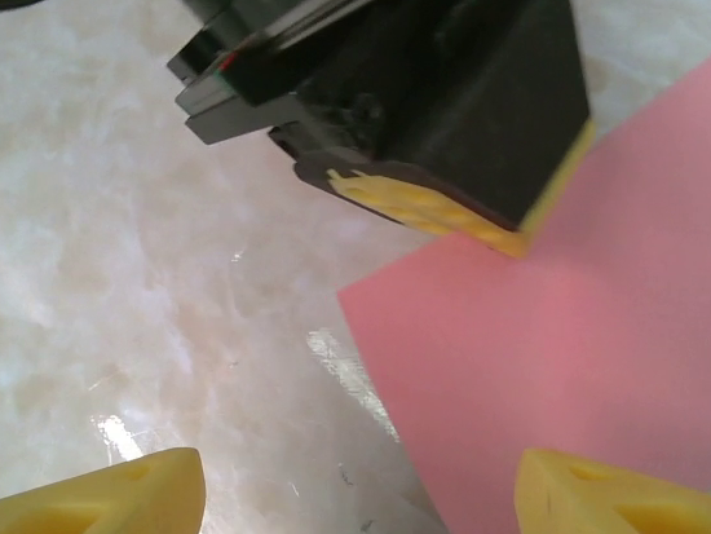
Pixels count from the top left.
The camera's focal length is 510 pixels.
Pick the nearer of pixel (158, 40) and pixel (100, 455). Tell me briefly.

Pixel (100, 455), I think.

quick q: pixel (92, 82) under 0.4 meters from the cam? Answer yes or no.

Yes.

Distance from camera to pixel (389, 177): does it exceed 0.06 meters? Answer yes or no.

Yes.

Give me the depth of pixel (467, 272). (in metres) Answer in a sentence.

I'd estimate 0.167 meters.

